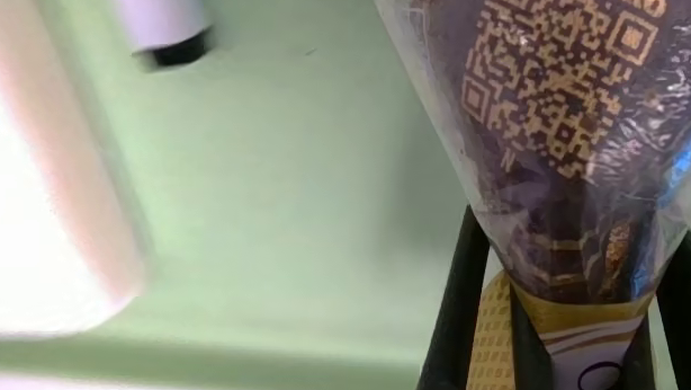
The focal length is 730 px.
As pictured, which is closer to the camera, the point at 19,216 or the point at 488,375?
the point at 488,375

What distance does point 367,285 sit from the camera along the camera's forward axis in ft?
0.644

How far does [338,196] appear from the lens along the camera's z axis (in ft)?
0.604

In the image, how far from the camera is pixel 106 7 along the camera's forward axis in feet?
0.576

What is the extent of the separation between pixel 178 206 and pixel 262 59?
50mm

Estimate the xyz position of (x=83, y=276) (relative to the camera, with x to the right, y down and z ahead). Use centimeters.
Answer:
(-5.9, 1.9, 18.4)

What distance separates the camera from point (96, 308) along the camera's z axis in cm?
19.0

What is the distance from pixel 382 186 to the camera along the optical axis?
0.179 metres

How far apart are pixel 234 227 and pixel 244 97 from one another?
38mm

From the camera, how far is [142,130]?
190 mm

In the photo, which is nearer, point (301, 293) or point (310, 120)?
point (310, 120)

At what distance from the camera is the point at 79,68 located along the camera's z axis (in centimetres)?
18.1

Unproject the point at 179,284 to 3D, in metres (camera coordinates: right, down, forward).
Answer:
(-0.044, 0.025, 0.215)

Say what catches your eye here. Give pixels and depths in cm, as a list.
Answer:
- packet (583, 38): 7.1 cm

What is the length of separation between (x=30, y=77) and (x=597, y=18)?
0.129 meters

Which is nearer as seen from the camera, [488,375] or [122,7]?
[488,375]

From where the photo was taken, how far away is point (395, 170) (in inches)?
6.91

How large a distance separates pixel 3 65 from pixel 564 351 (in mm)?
128
